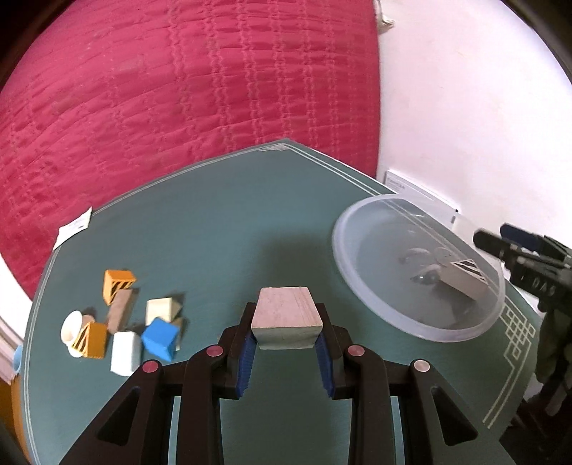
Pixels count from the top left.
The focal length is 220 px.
- the plain wooden block @ (286, 320) width (real) (inches): 1.2
- the plain wooden block @ (286, 320) distance to camera (inches): 3.7
